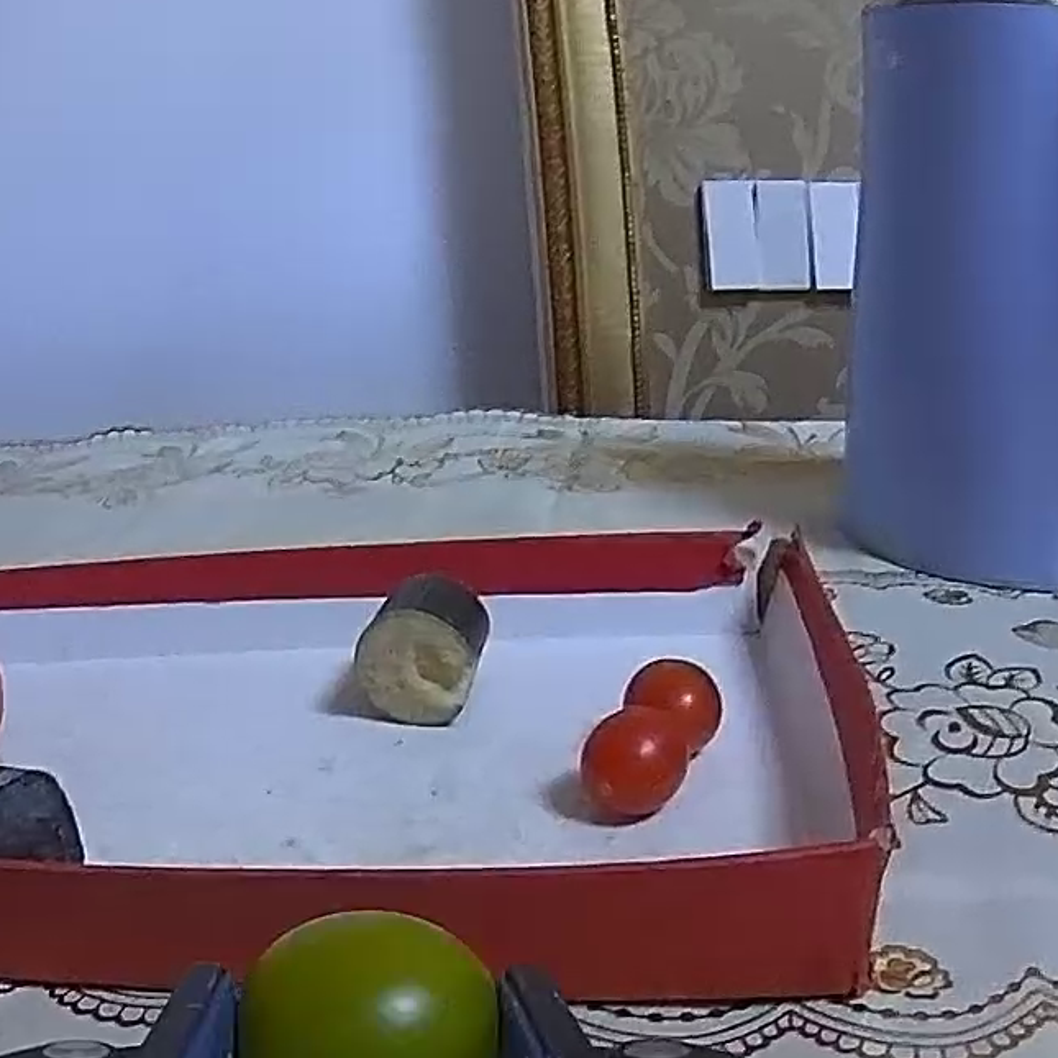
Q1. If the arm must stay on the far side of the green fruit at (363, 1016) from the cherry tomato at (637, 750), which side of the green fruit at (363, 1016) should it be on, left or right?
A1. Left.

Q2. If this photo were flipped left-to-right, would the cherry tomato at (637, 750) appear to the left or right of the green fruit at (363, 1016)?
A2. Left.

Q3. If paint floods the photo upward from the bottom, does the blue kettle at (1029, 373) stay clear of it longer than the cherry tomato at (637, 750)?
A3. Yes.

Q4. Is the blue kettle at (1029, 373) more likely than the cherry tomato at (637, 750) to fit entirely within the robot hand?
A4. No.

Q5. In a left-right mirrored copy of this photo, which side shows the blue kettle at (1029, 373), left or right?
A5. Left.

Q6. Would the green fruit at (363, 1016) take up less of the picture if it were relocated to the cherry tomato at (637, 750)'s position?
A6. Yes.

